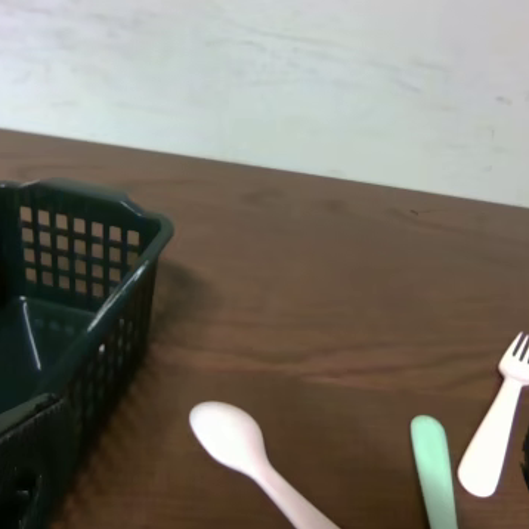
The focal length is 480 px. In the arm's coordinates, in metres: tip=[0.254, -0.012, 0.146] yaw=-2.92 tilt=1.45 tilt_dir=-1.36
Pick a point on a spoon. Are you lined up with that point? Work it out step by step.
Spoon: pixel (248, 445)
Going straight down, the gripper lands: below the image
Offset right in the image ≈ -0.010 m
Offset up in the image ≈ 0.114 m
Image right, in the arm's axes = (cos(yaw), sin(yaw)) = (cos(-2.92), sin(-2.92)) = (-0.976, -0.220)
Image up, in the arm's axes = (-sin(yaw), cos(yaw)) = (0.220, -0.976)
Move = offset right × image right + offset up × image up = -0.010 × (-0.976, -0.220) + 0.114 × (0.220, -0.976) = (0.035, -0.109) m
New position = tip + move = (0.254, -0.012) + (0.035, -0.109) = (0.289, -0.121) m
Distance to move = √(0.035² + (-0.109)²) = 0.114 m
Lined up (within 0.02 m)? 0.114 ≥ 0.02, so no
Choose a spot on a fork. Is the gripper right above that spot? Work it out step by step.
Fork: pixel (500, 414)
Going straight down, the gripper lands: below the image
Offset right in the image ≈ 0.155 m
Offset up in the image ≈ 0.159 m
Image right, in the arm's axes = (cos(yaw), sin(yaw)) = (cos(-2.92), sin(-2.92)) = (-0.976, -0.220)
Image up, in the arm's axes = (-sin(yaw), cos(yaw)) = (0.220, -0.976)
Move = offset right × image right + offset up × image up = 0.155 × (-0.976, -0.220) + 0.159 × (0.220, -0.976) = (-0.116, -0.189) m
New position = tip + move = (0.254, -0.012) + (-0.116, -0.189) = (0.138, -0.201) m
Distance to move = √((-0.116)² + (-0.189)²) = 0.222 m
Lined up (within 0.02 m)? 0.222 ≥ 0.02, so no
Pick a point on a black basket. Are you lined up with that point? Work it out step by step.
Black basket: pixel (110, 316)
Going straight down, the gripper lands: below the image
Offset right in the image ≈ -0.083 m
Offset up in the image ≈ 0.119 m
Image right, in the arm's axes = (cos(yaw), sin(yaw)) = (cos(-2.92), sin(-2.92)) = (-0.976, -0.220)
Image up, in the arm's axes = (-sin(yaw), cos(yaw)) = (0.220, -0.976)
Move = offset right × image right + offset up × image up = -0.083 × (-0.976, -0.220) + 0.119 × (0.220, -0.976) = (0.107, -0.098) m
New position = tip + move = (0.254, -0.012) + (0.107, -0.098) = (0.361, -0.110) m
Distance to move = √(0.107² + (-0.098)²) = 0.145 m
Lined up (within 0.02 m)? 0.145 ≥ 0.02, so no
